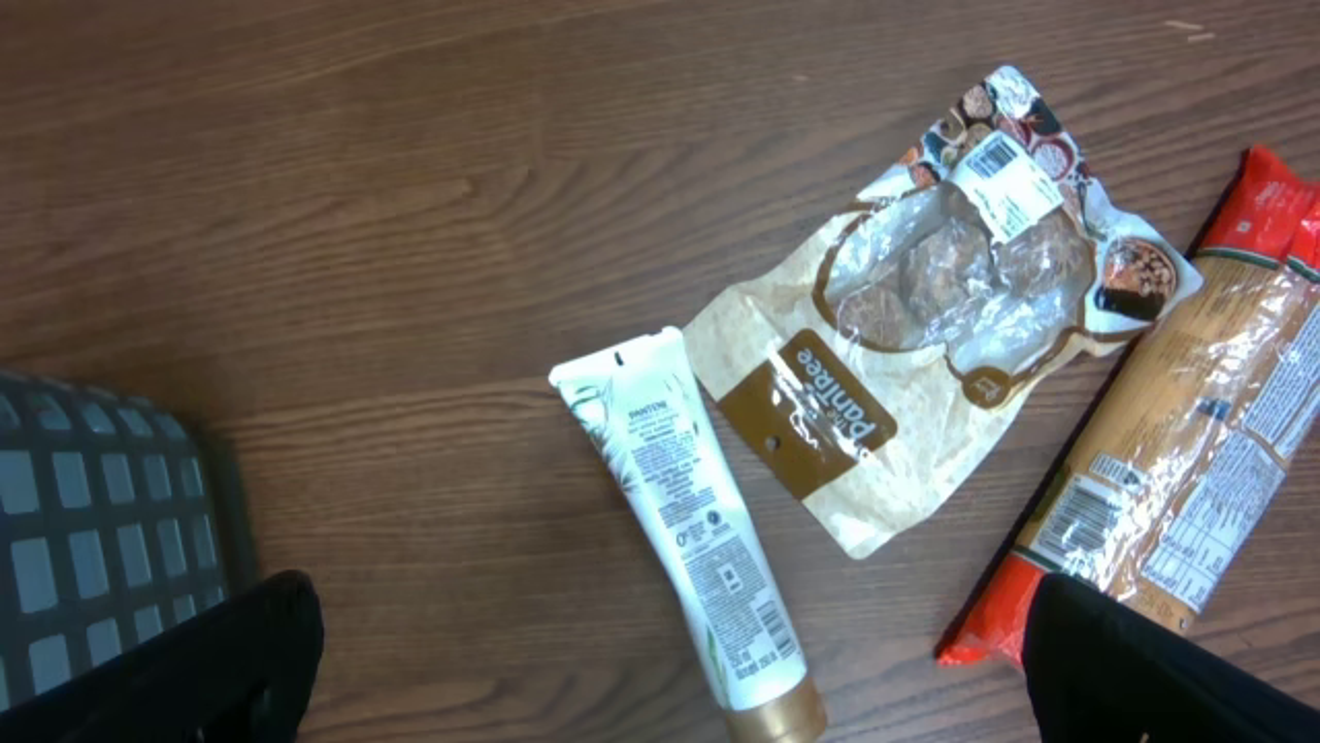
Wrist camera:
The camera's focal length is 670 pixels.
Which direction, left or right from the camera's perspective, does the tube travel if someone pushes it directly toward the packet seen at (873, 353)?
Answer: Right
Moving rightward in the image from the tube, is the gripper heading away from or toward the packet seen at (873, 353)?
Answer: Toward
